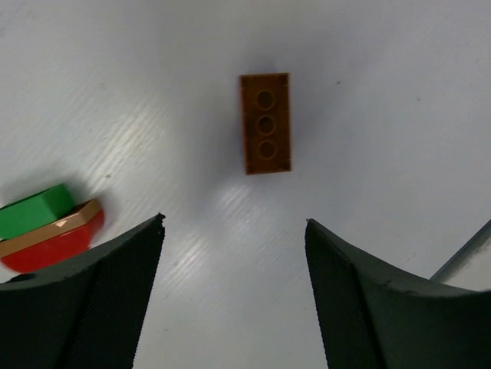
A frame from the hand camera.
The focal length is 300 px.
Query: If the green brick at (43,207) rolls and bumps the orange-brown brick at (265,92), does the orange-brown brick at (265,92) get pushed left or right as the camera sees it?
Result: right
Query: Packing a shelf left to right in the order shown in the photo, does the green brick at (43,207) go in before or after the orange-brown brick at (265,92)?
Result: before
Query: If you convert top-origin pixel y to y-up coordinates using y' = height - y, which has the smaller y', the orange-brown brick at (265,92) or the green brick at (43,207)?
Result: the green brick
